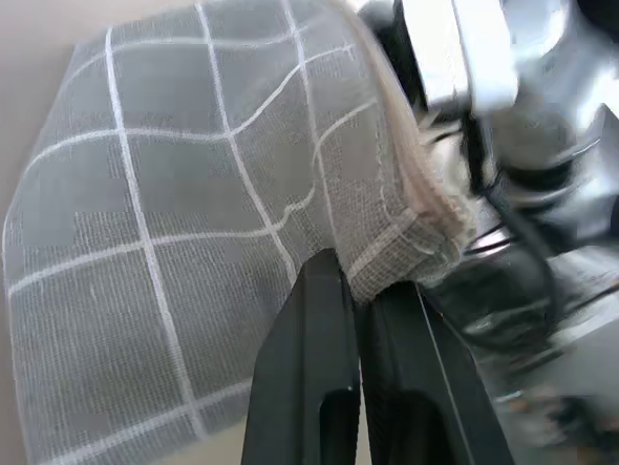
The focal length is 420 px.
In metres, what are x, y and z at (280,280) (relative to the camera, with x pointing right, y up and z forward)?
(-0.007, -0.012, 0.107)

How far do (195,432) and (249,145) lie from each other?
0.086 meters

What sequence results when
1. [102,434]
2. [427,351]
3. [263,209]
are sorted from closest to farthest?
[427,351], [102,434], [263,209]

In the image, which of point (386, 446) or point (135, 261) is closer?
point (386, 446)

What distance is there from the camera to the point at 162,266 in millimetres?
104

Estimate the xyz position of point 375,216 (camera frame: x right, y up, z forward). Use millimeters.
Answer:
(11, 3, 72)

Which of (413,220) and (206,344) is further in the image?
(206,344)

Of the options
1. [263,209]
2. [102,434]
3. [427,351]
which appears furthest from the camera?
[263,209]

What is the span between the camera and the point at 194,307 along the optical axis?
99 mm

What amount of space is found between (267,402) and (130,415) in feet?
0.136

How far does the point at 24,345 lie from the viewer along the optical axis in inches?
3.72

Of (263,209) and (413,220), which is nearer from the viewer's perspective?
(413,220)

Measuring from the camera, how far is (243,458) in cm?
5.7

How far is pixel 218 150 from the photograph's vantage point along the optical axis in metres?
0.140

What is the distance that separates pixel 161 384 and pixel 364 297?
49mm

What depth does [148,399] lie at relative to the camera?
0.285ft

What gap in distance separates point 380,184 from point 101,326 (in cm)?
6.9

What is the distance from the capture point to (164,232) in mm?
111

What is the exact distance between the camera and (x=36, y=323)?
0.096 metres

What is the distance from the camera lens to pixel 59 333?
0.307 ft

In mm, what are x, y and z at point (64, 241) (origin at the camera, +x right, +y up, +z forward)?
(-64, -2, 108)

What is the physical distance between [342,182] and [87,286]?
66 mm
